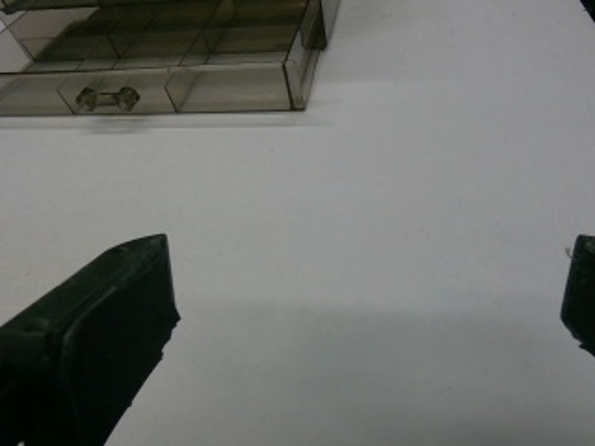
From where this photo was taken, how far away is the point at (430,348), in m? Roughly 0.127 m.
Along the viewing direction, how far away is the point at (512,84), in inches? That's 8.4 in.
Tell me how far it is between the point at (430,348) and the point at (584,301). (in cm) I'd say 5.9 cm.
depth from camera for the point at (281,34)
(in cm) 28.7 cm, roughly.
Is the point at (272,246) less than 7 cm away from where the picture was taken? no
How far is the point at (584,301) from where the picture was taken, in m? Roughly 0.075 m.
